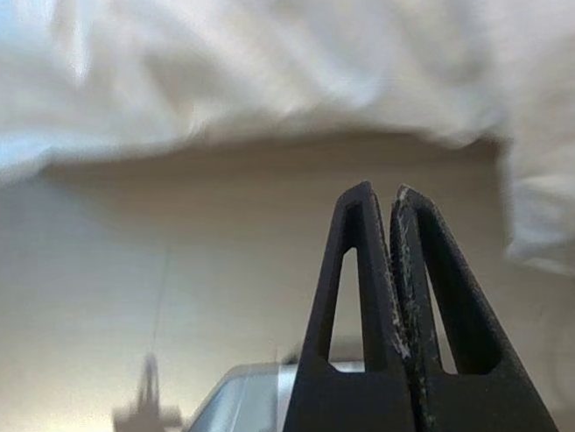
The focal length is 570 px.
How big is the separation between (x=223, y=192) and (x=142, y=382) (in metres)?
0.401

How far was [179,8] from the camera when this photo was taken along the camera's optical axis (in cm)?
49.9

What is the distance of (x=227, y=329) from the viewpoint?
1062mm

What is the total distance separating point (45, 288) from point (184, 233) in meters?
0.361

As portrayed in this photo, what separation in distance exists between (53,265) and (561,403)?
1.057 m

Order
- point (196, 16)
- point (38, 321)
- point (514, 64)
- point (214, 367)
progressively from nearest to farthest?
1. point (514, 64)
2. point (196, 16)
3. point (214, 367)
4. point (38, 321)

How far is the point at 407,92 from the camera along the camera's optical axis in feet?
1.503

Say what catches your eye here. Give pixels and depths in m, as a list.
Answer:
- floor (4,303): 1.326 m

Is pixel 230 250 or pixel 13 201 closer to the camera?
pixel 230 250

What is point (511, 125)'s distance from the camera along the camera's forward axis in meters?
0.410

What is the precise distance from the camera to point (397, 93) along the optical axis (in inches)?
18.18

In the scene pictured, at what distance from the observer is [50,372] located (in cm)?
121.8

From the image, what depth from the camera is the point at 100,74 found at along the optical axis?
0.560 metres

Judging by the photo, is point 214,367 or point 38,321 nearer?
point 214,367

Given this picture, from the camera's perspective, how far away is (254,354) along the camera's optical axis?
1025 millimetres

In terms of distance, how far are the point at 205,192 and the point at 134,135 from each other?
0.378 meters

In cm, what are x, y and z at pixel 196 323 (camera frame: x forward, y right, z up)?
(109.5, -16.9, -20.5)

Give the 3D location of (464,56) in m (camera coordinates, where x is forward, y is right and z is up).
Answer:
(0.429, 0.138, 0.124)
